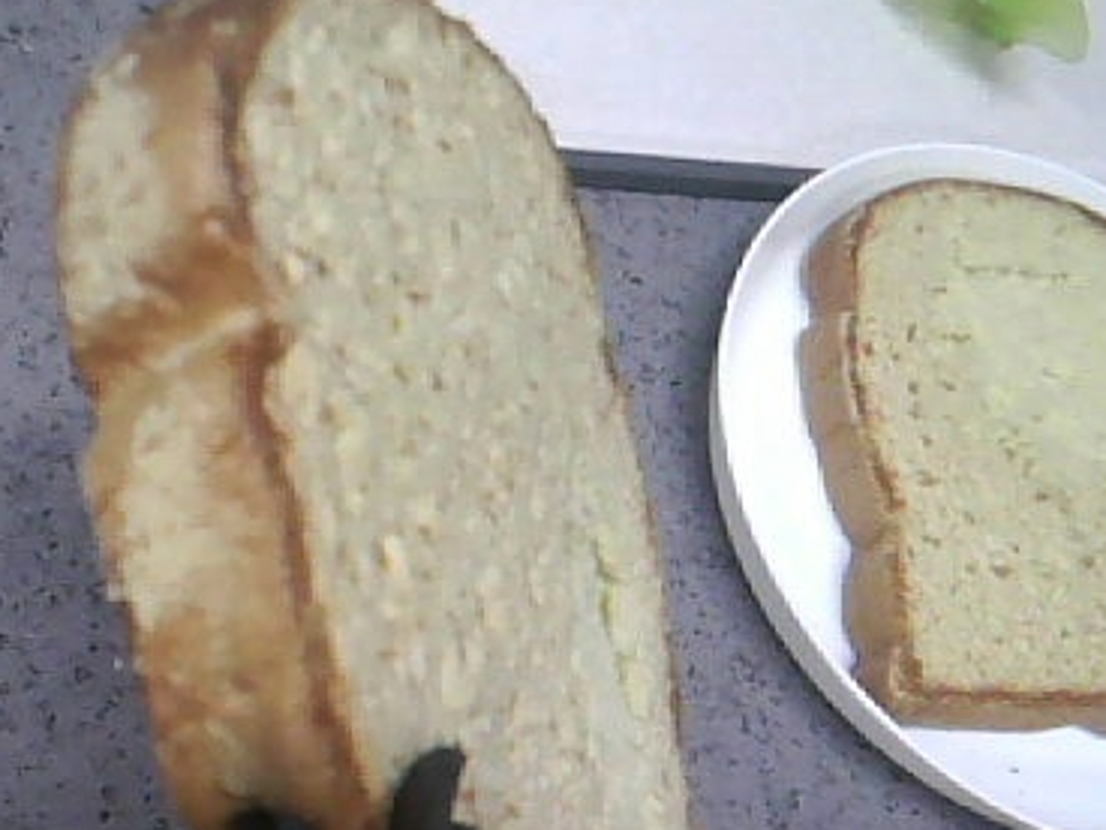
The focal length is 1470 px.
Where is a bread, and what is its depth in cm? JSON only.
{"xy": [1020, 422], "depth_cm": 34.5}
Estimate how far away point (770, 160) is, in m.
0.378
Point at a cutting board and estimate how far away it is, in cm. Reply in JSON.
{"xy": [686, 61], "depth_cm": 38.3}
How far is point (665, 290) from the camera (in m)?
0.359
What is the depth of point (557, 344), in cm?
16.8
